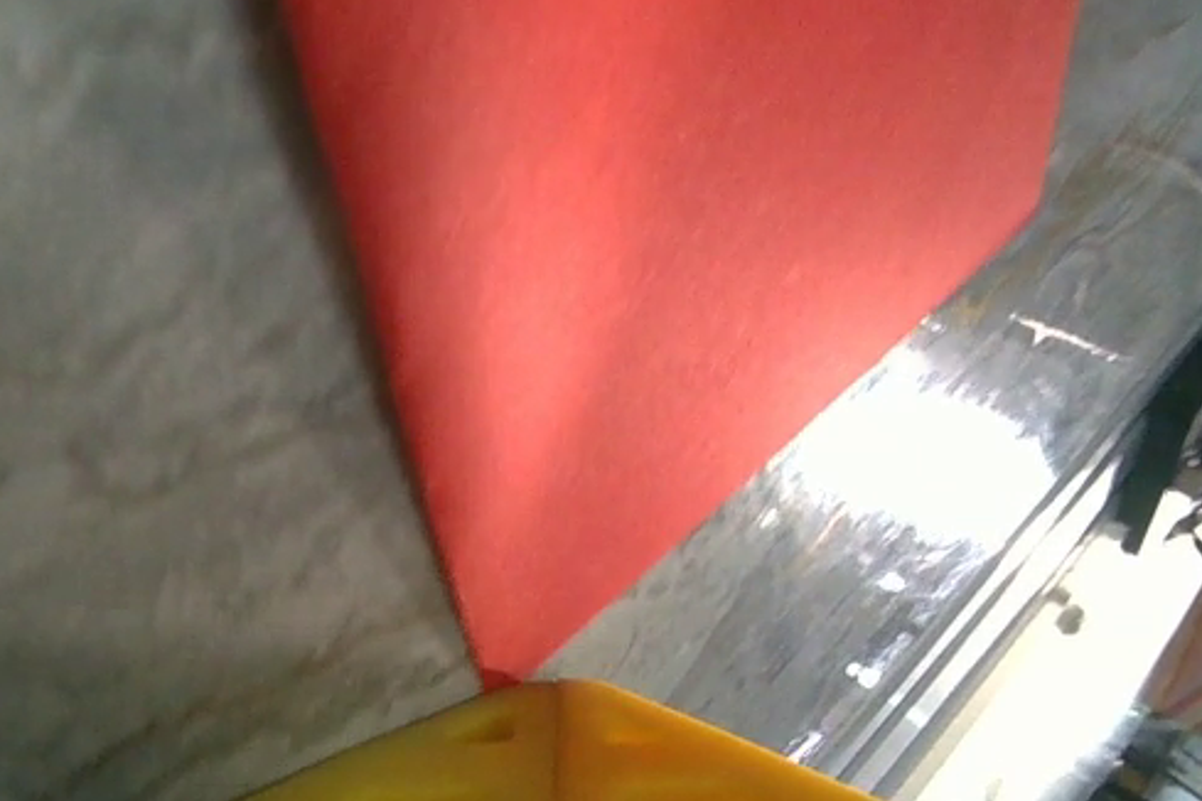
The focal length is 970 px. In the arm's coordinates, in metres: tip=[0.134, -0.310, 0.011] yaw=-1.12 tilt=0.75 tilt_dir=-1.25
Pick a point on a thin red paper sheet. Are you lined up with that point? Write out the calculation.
Thin red paper sheet: at (684, 72)
Where the gripper would land if it went straight down: (537, 726)
Error right in the image: about 0.014 m
Error up in the image: about 0.060 m
Image right, in the arm's axes = (cos(yaw), sin(yaw)) = (cos(-1.12), sin(-1.12)) = (0.436, -0.900)
Image up, in the arm's axes = (-sin(yaw), cos(yaw)) = (0.900, 0.436)
Move = error right * image right + error up * image up = 0.014 * (0.436, -0.900) + 0.060 * (0.900, 0.436) = (0.060, 0.014) m
Goal = tip + move = (0.134, -0.310) + (0.060, 0.014) = (0.194, -0.296) m
Length of the move = sqrt(0.060^2 + 0.014^2) = 0.062 m
Lined up (within 0.02 m)? 0.062 >= 0.02, so no
